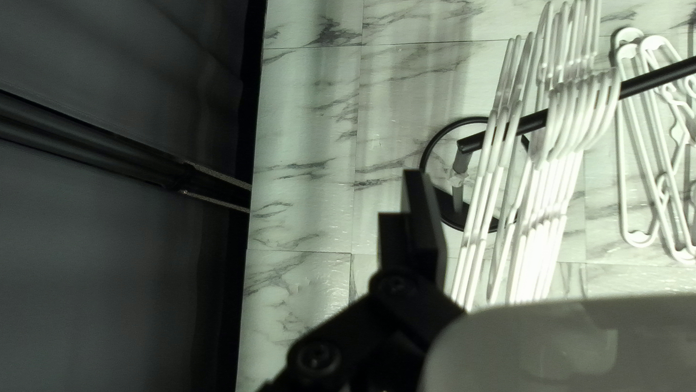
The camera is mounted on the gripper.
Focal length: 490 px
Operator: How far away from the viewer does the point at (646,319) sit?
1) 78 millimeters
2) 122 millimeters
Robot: 1) 78 millimeters
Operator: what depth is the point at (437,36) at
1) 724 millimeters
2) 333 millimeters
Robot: 1) 724 millimeters
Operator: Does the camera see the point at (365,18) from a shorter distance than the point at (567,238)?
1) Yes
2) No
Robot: 2) No
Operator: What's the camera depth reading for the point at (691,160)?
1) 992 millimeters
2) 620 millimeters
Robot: 2) 620 millimeters
